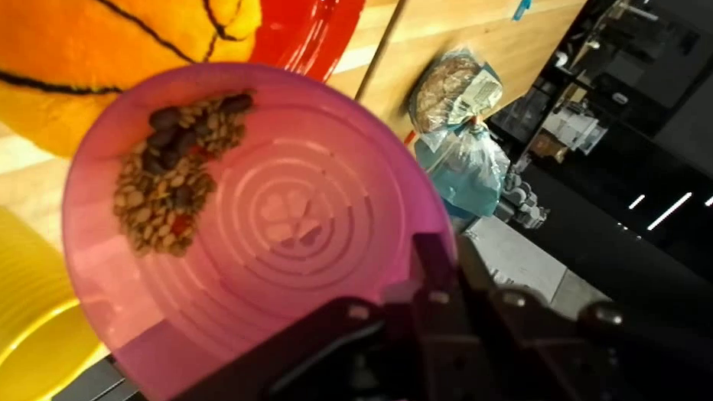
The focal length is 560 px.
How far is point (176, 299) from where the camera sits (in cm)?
20.0

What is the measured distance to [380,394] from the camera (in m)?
0.123

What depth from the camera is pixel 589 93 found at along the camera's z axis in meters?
4.763

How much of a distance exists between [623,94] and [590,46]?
1.621 ft

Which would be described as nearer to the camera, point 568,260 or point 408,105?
point 408,105

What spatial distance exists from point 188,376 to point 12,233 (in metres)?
0.189

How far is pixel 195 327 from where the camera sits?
7.86 inches

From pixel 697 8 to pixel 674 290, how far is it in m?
2.526

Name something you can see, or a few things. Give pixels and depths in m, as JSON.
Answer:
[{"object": "purple bowl", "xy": [305, 219], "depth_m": 0.197}, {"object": "seed mix", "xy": [162, 211], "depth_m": 0.193}, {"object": "plush pumpkin", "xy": [83, 20], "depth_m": 0.215}]

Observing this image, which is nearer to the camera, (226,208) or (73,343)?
(226,208)

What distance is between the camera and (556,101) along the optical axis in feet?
15.574

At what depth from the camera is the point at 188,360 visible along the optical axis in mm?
196

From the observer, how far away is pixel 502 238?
544.4 centimetres

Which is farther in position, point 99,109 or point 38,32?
point 99,109

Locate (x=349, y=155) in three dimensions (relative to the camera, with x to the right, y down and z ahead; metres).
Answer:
(-0.003, -0.015, 0.189)

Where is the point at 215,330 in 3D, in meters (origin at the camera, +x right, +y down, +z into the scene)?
(-0.051, 0.047, 0.200)

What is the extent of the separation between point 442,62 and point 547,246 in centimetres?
508.9

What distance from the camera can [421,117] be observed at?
35.57 inches
